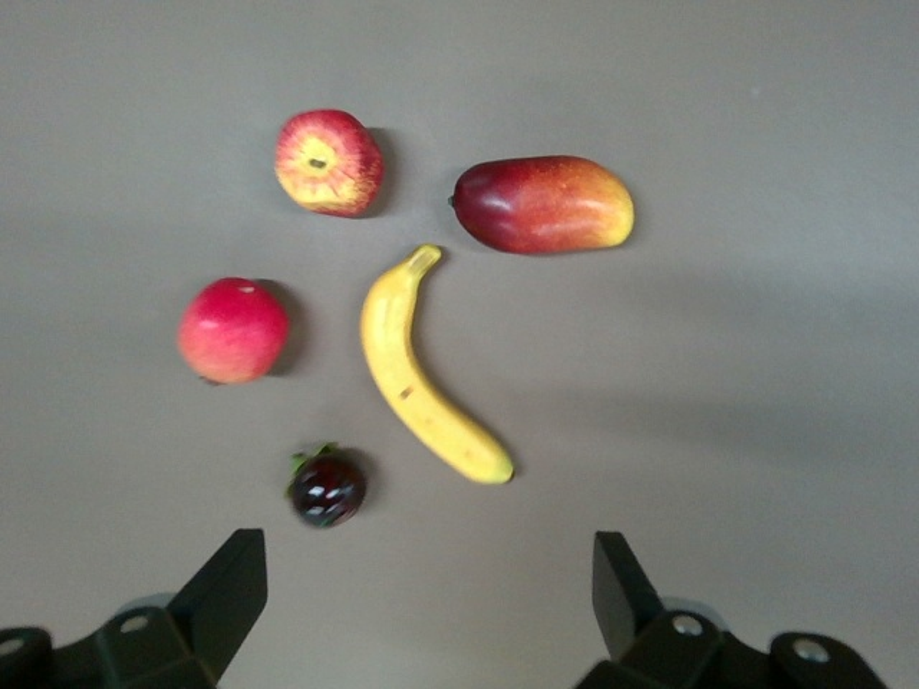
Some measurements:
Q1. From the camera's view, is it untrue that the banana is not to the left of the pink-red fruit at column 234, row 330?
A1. no

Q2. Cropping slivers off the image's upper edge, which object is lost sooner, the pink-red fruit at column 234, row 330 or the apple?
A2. the apple

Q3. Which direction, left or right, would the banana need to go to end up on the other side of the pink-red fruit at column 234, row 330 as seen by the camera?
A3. left

